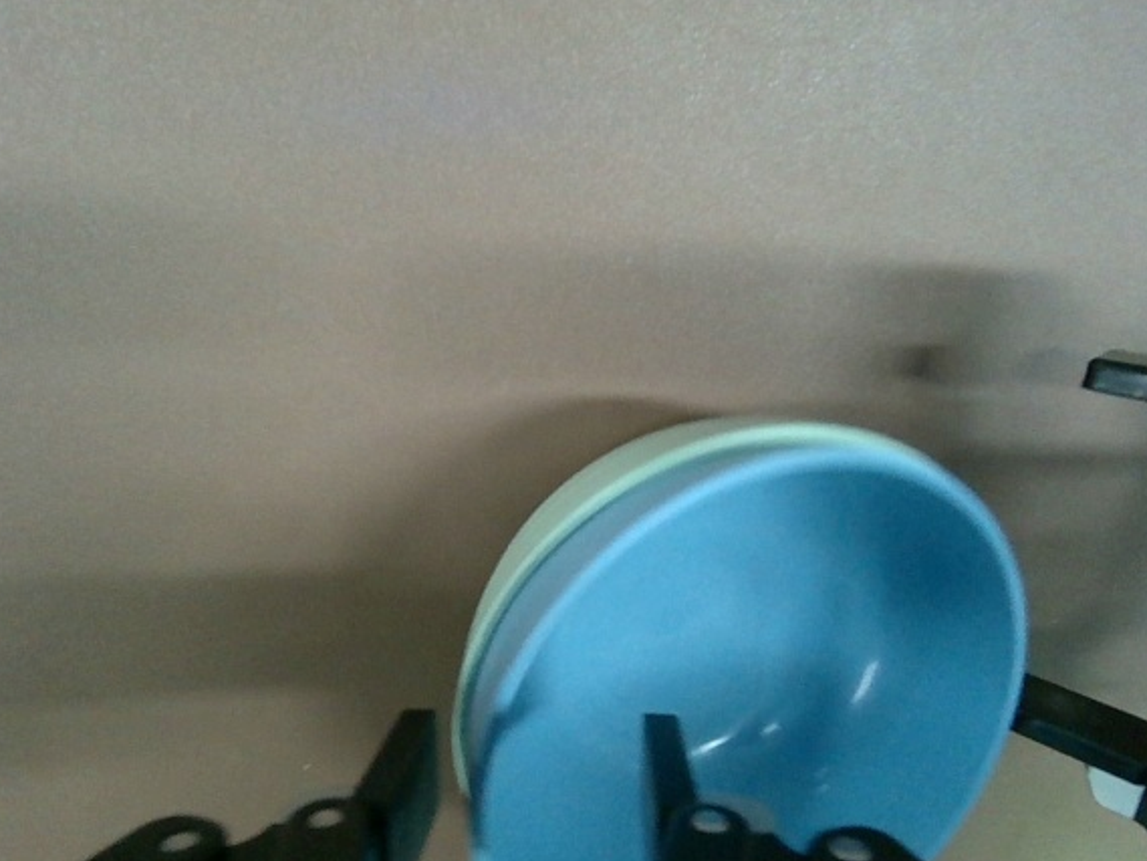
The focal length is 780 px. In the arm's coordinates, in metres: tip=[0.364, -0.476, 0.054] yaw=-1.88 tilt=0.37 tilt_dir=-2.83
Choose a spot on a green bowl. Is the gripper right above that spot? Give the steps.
Green bowl: pixel (539, 543)
Going straight down, the gripper lands at: (521, 714)
Error right in the picture ≈ 0.005 m
Error up in the picture ≈ 0.049 m
Picture right, in the arm's axes = (cos(yaw), sin(yaw)) = (cos(-1.88), sin(-1.88)) = (-0.304, -0.953)
Picture up, in the arm's axes = (-sin(yaw), cos(yaw)) = (0.953, -0.304)
Move = error right × picture right + error up × picture up = 0.005 × (-0.304, -0.953) + 0.049 × (0.953, -0.304) = (0.045, -0.020) m
Target = tip + move = (0.364, -0.476) + (0.045, -0.020) = (0.409, -0.496) m
Distance to move = √(0.045² + (-0.020)²) = 0.049 m
Lined up (within 0.02 m)? 0.049 ≥ 0.02, so no
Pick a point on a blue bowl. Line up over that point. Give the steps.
Blue bowl: pixel (783, 660)
Going straight down, the gripper lands at: (521, 714)
Error right in the picture ≈ 0.077 m
Error up in the picture ≈ -0.009 m (measured in the arm's xy plane; from this camera angle, the point appears above the landing spot)
Picture right, in the arm's axes = (cos(yaw), sin(yaw)) = (cos(-1.88), sin(-1.88)) = (-0.304, -0.953)
Picture up, in the arm's axes = (-sin(yaw), cos(yaw)) = (0.953, -0.304)
Move = error right × picture right + error up × picture up = 0.077 × (-0.304, -0.953) + (-0.009) × (0.953, -0.304) = (-0.032, -0.071) m
Target = tip + move = (0.364, -0.476) + (-0.032, -0.071) = (0.332, -0.547) m
Distance to move = √((-0.032)² + (-0.071)²) = 0.078 m
Lined up to begin with (within 0.02 m)? 0.078 ≥ 0.02, so no
